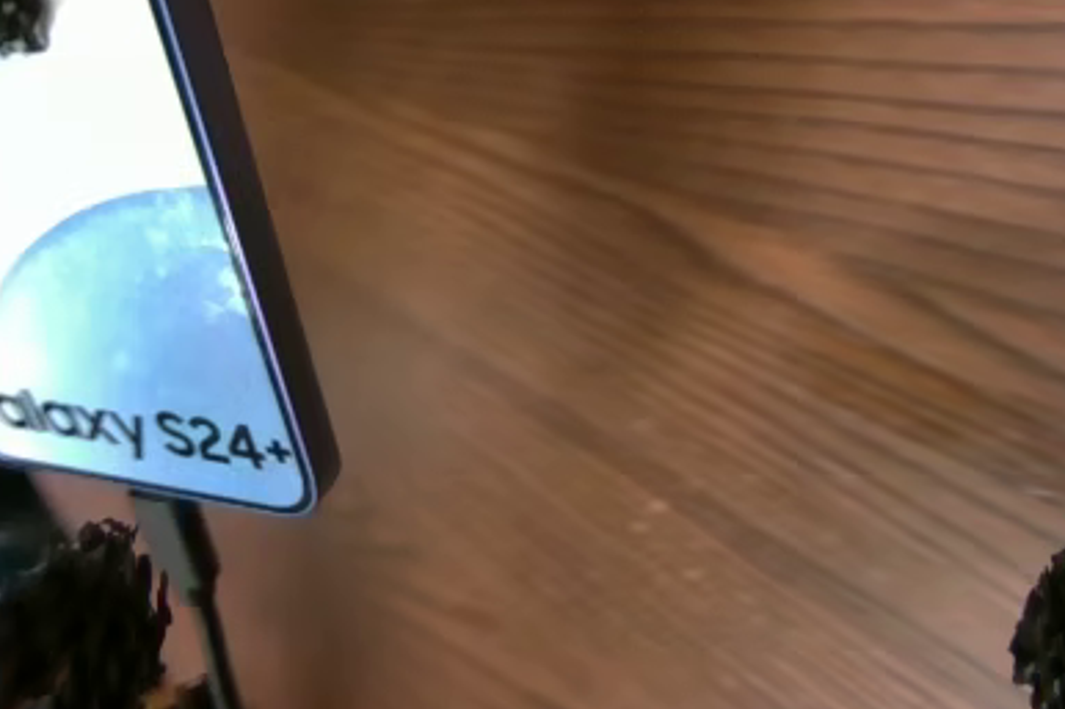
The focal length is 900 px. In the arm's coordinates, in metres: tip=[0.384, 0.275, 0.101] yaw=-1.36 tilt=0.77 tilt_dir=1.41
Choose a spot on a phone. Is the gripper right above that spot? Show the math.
Phone: at (42, 177)
Going straight down, the gripper lands at: (990, 368)
Gap right in the image: about -0.077 m
Gap up in the image: about 0.040 m
Image right, in the arm's axes = (cos(yaw), sin(yaw)) = (cos(-1.36), sin(-1.36)) = (0.209, -0.978)
Image up, in the arm's axes = (-sin(yaw), cos(yaw)) = (0.978, 0.209)
Move = gap right * image right + gap up * image up = -0.077 * (0.209, -0.978) + 0.040 * (0.978, 0.209) = (0.023, 0.084) m
New position = tip + move = (0.384, 0.275) + (0.023, 0.084) = (0.407, 0.359) m
Distance to move = sqrt(0.023^2 + 0.084^2) = 0.087 m
Lined up (within 0.02 m)? 0.087 >= 0.02, so no
